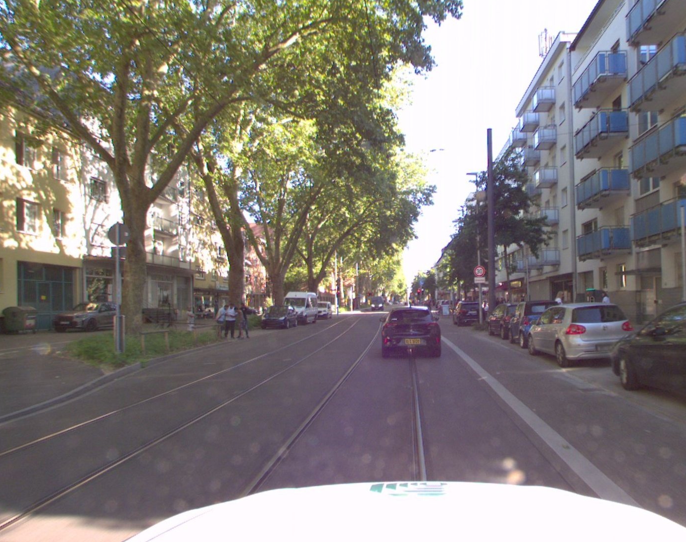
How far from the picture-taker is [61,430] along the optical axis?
21.5ft

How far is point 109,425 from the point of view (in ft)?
22.0

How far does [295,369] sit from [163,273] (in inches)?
1396

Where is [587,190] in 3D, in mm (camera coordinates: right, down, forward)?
(12679, -4070, 23500)

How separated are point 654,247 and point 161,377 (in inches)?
787

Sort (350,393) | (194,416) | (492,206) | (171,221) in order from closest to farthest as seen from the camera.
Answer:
(194,416), (350,393), (492,206), (171,221)

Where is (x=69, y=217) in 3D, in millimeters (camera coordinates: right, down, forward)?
(-16944, -3213, 33175)

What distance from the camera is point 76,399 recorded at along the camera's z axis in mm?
9060

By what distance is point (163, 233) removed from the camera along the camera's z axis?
4499 cm

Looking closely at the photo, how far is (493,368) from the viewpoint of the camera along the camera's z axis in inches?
418

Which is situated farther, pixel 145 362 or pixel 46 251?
pixel 46 251

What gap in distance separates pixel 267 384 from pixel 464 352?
7.15m

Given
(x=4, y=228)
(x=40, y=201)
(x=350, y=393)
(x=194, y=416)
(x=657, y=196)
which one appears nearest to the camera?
(x=194, y=416)

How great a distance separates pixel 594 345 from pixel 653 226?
389 inches

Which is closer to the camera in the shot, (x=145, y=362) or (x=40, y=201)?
(x=145, y=362)

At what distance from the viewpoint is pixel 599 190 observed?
72.2 ft

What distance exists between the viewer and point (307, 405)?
7.37 metres

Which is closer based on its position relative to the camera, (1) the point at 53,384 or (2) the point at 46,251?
(1) the point at 53,384

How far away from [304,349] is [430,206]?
4226 cm

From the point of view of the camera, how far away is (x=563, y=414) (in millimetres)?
6154

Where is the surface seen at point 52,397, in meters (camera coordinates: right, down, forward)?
(-4.93, 2.19, 8.92)

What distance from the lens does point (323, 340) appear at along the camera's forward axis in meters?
20.2

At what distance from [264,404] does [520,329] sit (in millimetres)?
10789
